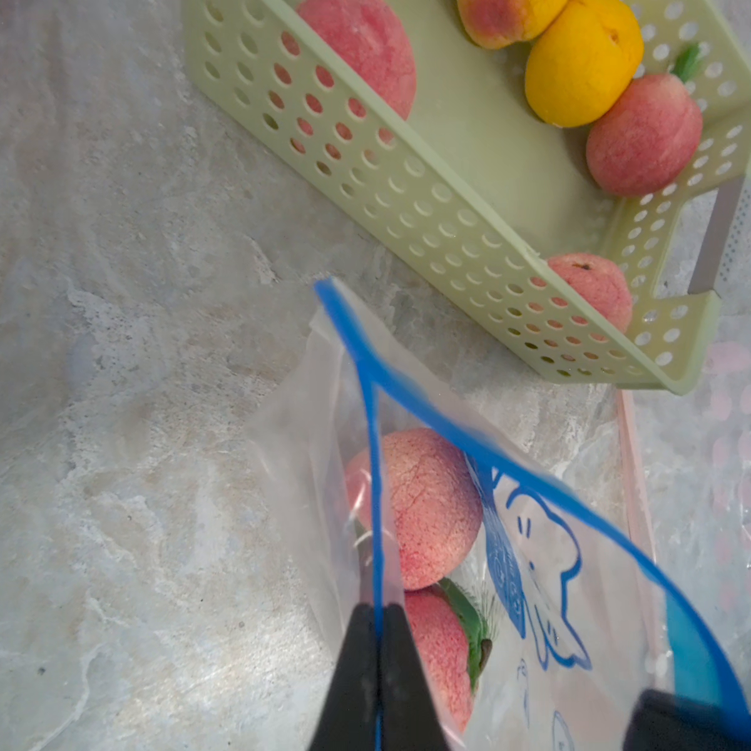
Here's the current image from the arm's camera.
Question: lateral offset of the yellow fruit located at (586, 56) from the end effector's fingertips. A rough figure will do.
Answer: Roughly 119 mm to the right for the yellow fruit located at (586, 56).

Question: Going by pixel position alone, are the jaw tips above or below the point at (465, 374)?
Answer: The jaw tips appear below the point at (465, 374) in the image.

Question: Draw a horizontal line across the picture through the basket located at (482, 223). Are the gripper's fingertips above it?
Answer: No.

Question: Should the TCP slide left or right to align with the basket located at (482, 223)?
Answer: Right for the basket.

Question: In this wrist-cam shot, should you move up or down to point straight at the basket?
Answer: The gripper should go up.

